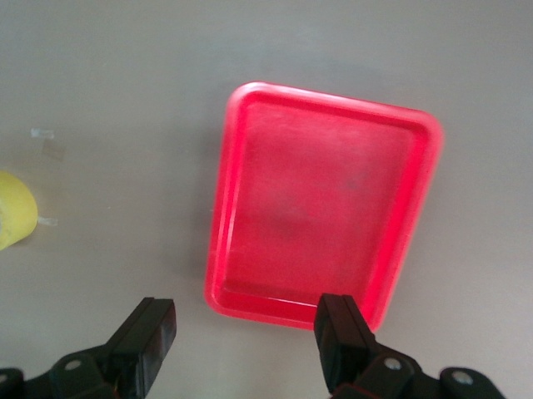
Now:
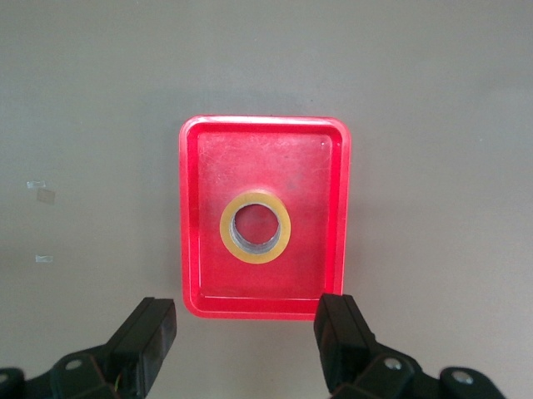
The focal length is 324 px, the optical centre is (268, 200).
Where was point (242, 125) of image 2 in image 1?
[309, 102]
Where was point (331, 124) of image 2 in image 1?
[419, 120]
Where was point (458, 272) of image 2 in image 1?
[518, 309]
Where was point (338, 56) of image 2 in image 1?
[448, 31]
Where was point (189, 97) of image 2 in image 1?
[246, 54]
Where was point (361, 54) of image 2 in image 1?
[479, 32]
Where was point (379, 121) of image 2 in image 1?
[476, 124]
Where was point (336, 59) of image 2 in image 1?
[444, 34]
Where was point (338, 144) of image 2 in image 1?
[421, 144]
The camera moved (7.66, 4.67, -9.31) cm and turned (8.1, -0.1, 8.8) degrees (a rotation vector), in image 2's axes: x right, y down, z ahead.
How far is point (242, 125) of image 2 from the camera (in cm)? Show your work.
Match in image 1: (309, 102)
Lens distortion: small
Corrected for the turn = (309, 102) rotated by (-8.1, 0.1, -8.8) degrees = (297, 145)
Shift in x = 297 - 242 = 55 px
Pixels from centre = 297 - 268 = 29 px
Depth = (focal length * move right - pixels from centre * move ahead) / shift = (324 * 7.66 - 29 * (-9.31)) / 55 = (2481.84 - (-269.99)) / 55 = 2751.83 / 55 = 50.0 cm
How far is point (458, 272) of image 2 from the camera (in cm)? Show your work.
Match in image 1: (518, 309)
Lens distortion: small
Corrected for the turn = (518, 309) rotated by (-8.1, 0.1, -8.8) degrees = (550, 320)
Shift in x = 550 - 458 = 92 px
Pixels from centre = 550 - 268 = 282 px
Depth = (focal length * move right - pixels from centre * move ahead) / shift = (324 * 7.66 - 282 * (-9.31)) / 92 = (2481.84 - (-2625.42)) / 92 = 5107.26 / 92 = 55.5 cm
